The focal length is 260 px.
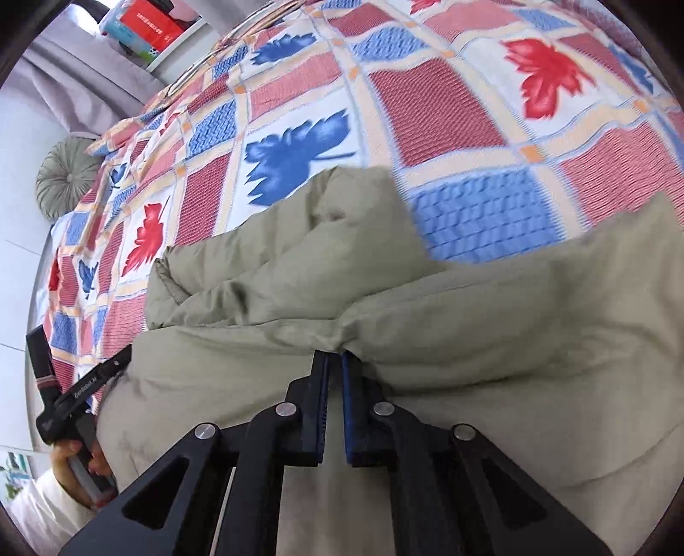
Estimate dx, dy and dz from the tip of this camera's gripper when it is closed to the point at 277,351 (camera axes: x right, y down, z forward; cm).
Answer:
(-3.1, -0.6, 0.5)

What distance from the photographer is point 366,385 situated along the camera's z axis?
9.0 centimetres

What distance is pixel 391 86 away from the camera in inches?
7.98

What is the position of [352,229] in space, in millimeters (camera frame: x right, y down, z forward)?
(8, -30, 122)

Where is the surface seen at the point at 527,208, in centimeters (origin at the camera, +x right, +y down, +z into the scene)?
(12.1, -5.3, 12.6)

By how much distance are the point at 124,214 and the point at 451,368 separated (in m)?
0.58

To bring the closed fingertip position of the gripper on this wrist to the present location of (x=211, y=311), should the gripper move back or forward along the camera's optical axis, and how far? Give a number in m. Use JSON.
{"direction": "forward", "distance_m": 0.022}

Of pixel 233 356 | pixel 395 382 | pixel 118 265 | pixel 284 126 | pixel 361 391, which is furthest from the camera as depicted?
pixel 118 265

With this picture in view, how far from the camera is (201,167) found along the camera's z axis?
1.057ft

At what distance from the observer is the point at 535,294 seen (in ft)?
0.29

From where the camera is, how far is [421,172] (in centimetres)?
16.7

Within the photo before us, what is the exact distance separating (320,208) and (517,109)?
0.653 ft

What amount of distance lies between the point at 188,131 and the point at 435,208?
0.44 m

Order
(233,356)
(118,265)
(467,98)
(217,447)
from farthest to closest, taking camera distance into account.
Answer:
(118,265) > (467,98) > (233,356) > (217,447)

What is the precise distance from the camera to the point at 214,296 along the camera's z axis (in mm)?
153

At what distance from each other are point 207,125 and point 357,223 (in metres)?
0.38

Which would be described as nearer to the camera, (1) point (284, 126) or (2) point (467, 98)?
(2) point (467, 98)

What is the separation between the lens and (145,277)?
0.31 meters

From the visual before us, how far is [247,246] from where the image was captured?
0.17m

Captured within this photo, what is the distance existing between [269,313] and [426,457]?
0.11m

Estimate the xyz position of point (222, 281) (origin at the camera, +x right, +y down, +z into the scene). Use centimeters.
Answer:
(-7.8, -0.8, 17.1)

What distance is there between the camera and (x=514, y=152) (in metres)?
0.14

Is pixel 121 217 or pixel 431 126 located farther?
pixel 121 217

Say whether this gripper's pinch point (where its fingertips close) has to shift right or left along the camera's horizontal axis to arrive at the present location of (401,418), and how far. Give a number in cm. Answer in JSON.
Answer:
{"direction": "right", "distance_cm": 1.9}

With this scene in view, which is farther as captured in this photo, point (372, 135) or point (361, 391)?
point (372, 135)

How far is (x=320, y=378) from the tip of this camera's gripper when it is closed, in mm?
36

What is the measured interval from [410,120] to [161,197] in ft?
1.28
